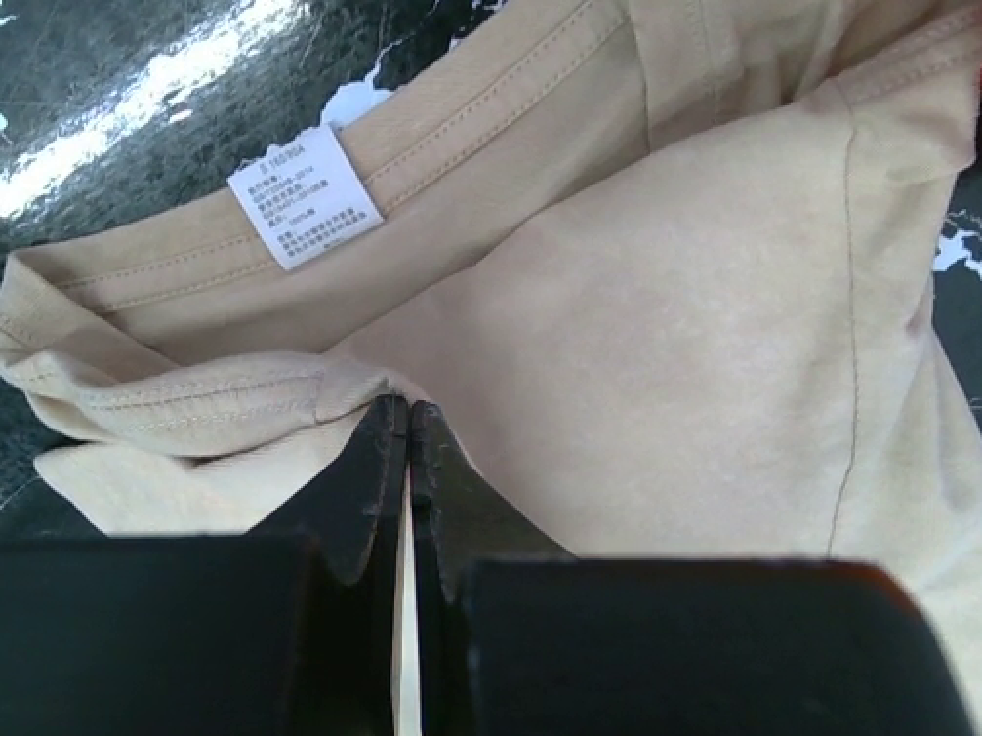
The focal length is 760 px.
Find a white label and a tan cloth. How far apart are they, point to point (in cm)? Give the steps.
White label: at (303, 194), depth ≈ 20.0 cm
Tan cloth: at (662, 194), depth ≈ 19.7 cm
Difference across the image ≈ 9.3 cm
Depth difference = 20.0 - 19.7 = 0.3 cm
Straight-line distance = √(difference across the image² + depth difference²) = √(9.3² + 0.3²) = 9.3 cm
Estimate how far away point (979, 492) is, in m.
0.233
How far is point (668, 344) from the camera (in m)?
0.219
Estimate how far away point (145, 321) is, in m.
0.216
